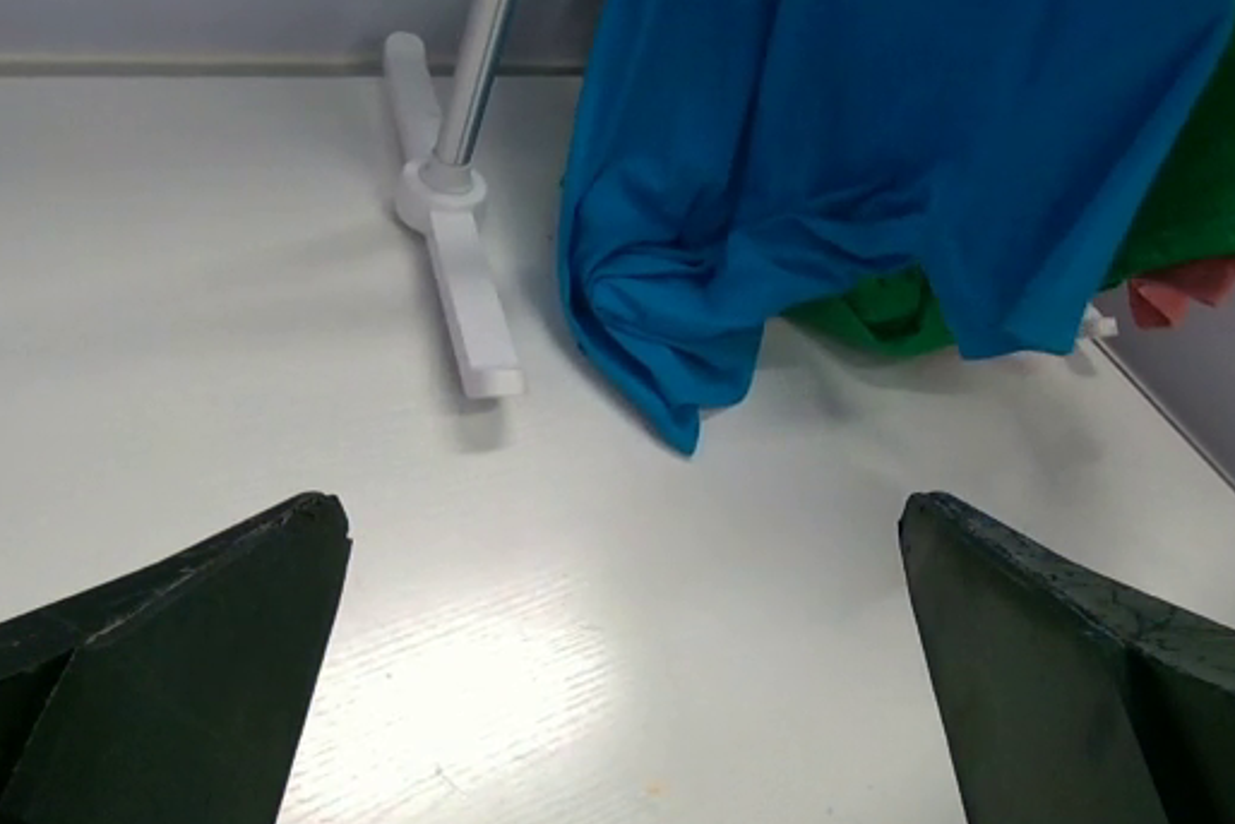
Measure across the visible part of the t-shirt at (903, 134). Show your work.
Actual span ≈ 34.7 cm
Endpoints: (575, 134), (1176, 134)
Span in pixels = 1176 − 575 = 601 px
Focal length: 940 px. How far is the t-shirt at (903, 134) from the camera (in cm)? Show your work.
Distance = focal length × actual span ÷ span in pixels = 940 × 34.7 ÷ 601 = 54.3 cm
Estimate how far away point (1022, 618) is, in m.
0.104
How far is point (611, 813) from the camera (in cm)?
42.0
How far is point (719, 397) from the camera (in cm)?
60.6
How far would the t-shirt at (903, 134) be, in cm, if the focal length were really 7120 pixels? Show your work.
Distance = focal length × actual span ÷ span in pixels = 7120 × 34.7 ÷ 601 = 411.1 cm
